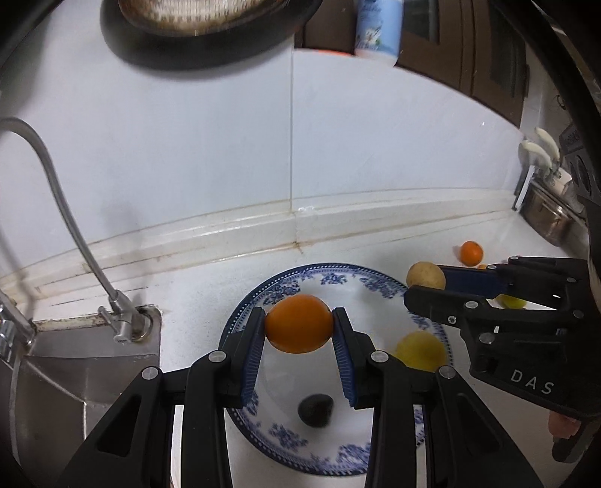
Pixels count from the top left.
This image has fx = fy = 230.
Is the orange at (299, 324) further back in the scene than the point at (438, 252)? No.
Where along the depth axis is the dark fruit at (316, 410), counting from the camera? It's roughly 15.0 centimetres from the lens.
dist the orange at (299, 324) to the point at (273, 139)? Straight line: 20.4 centimetres.
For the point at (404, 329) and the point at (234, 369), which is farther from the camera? I think the point at (404, 329).
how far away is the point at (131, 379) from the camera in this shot Estimated at 17.1 centimetres.
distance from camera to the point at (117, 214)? Approximately 21.5 centimetres.
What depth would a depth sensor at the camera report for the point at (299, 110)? Its depth is about 21.4 centimetres.
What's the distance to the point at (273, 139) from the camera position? Looks like 22.9 centimetres.
